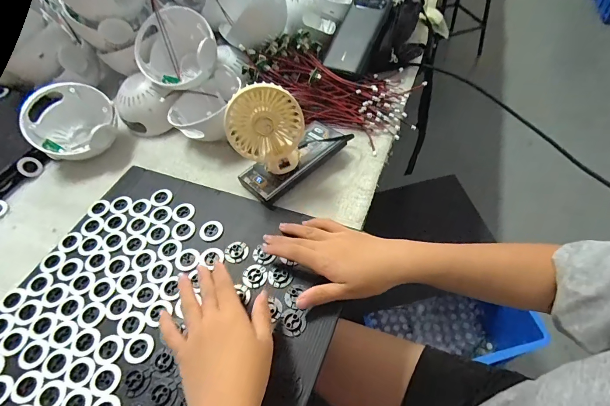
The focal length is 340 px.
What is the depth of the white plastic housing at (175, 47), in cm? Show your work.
Opposite edges: (175, 5), (175, 90)
True span ~ 12.6 cm
Span in the image = 90 - 5 = 85 px
Depth = focal length * true span / span in the image = 340 * 12.6 / 85 = 50.4 cm
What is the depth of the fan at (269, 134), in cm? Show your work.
Opposite edges: (272, 83), (272, 173)
True span ~ 10.7 cm
Span in the image = 173 - 83 = 90 px
Depth = focal length * true span / span in the image = 340 * 10.7 / 90 = 40.4 cm
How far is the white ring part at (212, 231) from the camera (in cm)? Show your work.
Opposite edges: (199, 231), (223, 231)
True span ~ 3.0 cm
Span in the image = 223 - 199 = 24 px
Depth = focal length * true span / span in the image = 340 * 3.0 / 24 = 42.5 cm
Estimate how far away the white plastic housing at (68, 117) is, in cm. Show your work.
Opposite edges: (18, 119), (118, 119)
True span ~ 14.7 cm
Span in the image = 118 - 18 = 100 px
Depth = focal length * true span / span in the image = 340 * 14.7 / 100 = 50.0 cm
